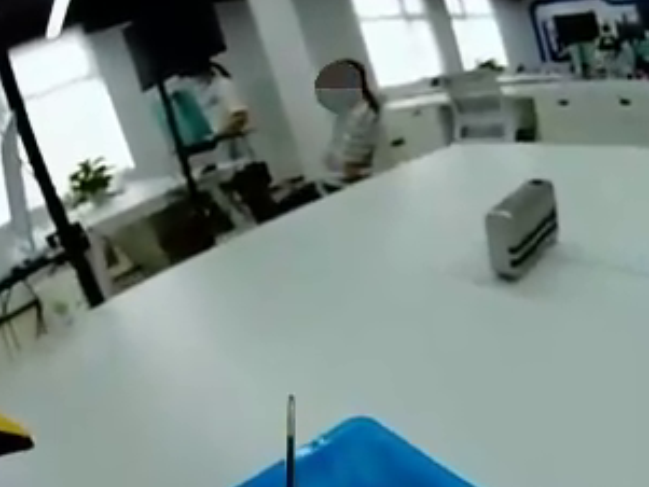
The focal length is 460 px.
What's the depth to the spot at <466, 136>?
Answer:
about 2.983 m
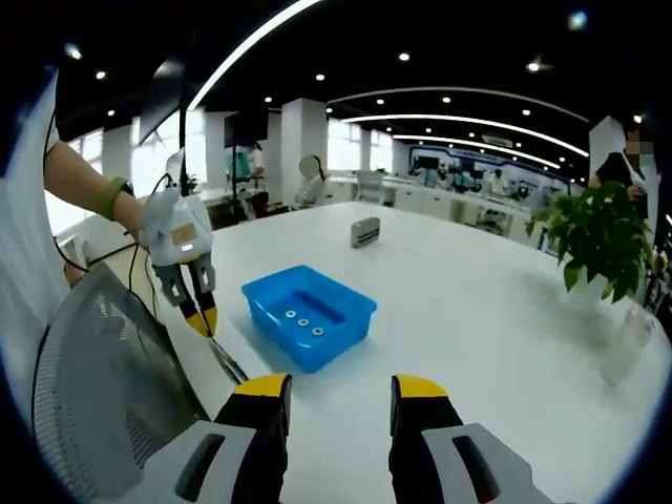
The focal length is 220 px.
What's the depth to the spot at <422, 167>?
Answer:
about 5.116 m
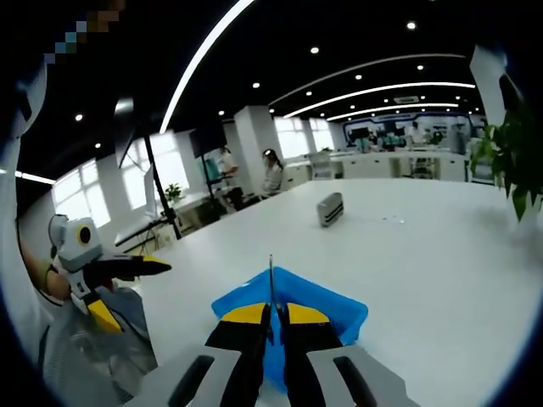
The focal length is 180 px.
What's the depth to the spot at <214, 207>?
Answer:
about 2.027 m
